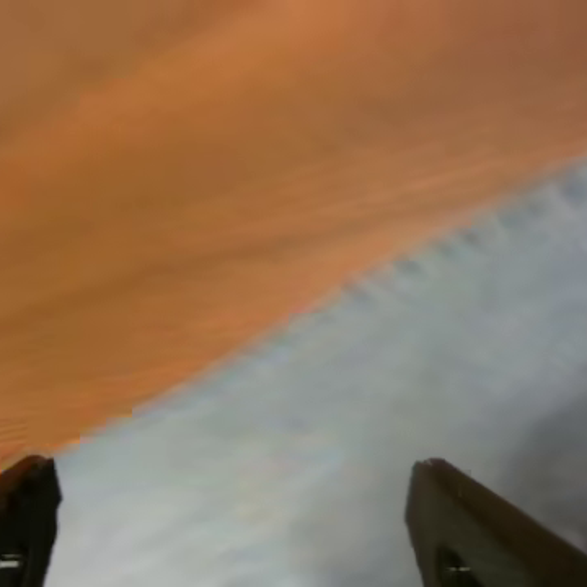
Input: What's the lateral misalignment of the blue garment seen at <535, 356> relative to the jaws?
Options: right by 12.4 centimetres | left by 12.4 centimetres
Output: right by 12.4 centimetres
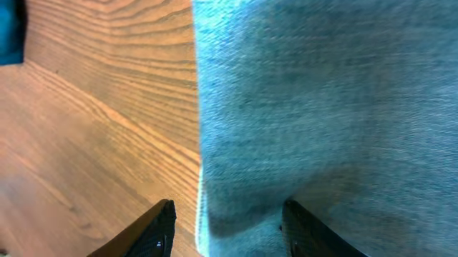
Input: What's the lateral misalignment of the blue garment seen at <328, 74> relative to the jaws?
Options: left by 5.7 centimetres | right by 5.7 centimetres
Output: right by 5.7 centimetres
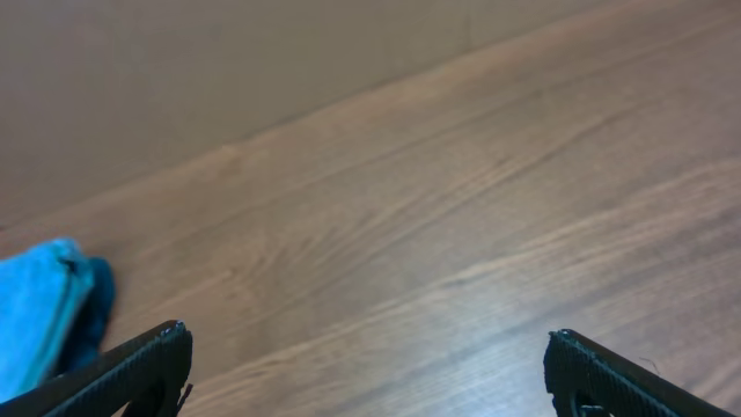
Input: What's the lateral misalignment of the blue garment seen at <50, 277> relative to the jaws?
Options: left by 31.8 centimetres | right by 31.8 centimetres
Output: left by 31.8 centimetres
